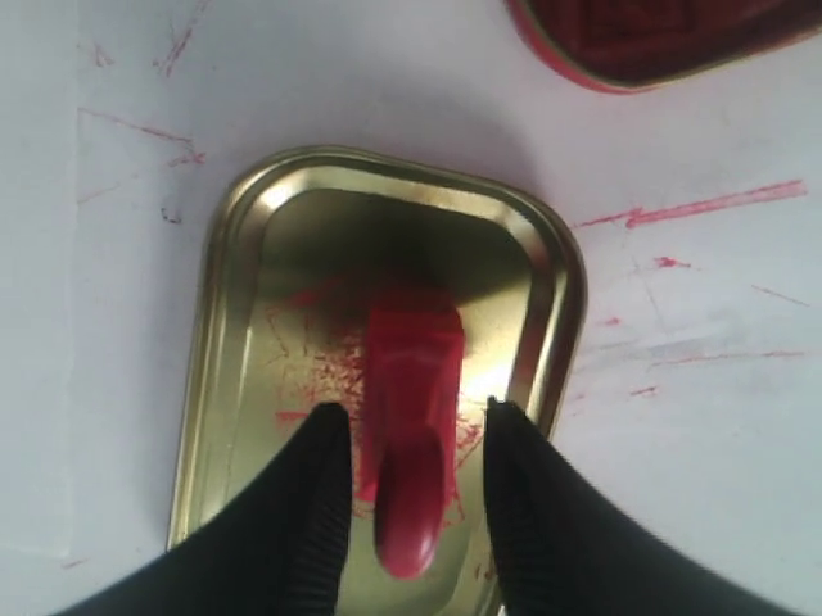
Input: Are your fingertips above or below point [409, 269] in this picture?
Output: below
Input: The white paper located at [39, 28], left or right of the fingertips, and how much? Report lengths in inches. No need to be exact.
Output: left 3
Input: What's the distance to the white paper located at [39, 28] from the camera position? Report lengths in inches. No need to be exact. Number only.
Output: 5
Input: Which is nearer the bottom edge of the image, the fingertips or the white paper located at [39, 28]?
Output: the fingertips
